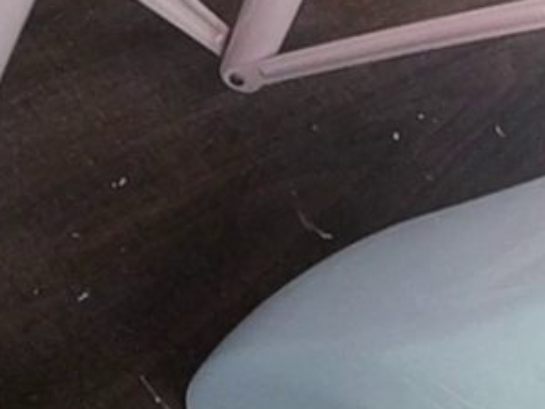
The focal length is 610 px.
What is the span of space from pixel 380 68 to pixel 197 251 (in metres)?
0.141

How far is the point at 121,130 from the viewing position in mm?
246

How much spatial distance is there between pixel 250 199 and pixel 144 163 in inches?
1.78

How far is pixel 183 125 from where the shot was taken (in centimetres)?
25.6

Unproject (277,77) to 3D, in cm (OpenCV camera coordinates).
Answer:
(0.2, -4.7, 22.7)

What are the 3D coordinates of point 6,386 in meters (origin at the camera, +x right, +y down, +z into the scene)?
(-0.090, 0.061, 0.189)

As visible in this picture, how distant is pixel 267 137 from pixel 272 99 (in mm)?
22

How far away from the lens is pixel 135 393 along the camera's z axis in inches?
7.92

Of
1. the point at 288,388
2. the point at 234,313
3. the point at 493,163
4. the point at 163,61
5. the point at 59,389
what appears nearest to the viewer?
the point at 288,388

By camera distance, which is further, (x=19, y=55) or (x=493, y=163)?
(x=493, y=163)

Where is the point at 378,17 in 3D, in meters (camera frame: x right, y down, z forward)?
(0.057, -0.103, 0.324)

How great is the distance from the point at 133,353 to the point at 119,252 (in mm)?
38

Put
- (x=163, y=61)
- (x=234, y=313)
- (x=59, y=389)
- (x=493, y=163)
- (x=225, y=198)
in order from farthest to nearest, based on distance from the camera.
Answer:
(x=493, y=163)
(x=163, y=61)
(x=225, y=198)
(x=234, y=313)
(x=59, y=389)

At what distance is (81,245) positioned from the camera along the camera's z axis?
220mm

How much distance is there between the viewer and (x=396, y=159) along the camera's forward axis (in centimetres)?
28.1

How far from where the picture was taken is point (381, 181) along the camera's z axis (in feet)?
0.894

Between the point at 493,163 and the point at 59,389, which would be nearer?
the point at 59,389

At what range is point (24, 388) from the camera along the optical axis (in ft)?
0.625

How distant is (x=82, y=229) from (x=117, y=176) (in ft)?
0.087

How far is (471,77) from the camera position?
325mm

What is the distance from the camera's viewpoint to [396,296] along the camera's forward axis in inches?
4.65
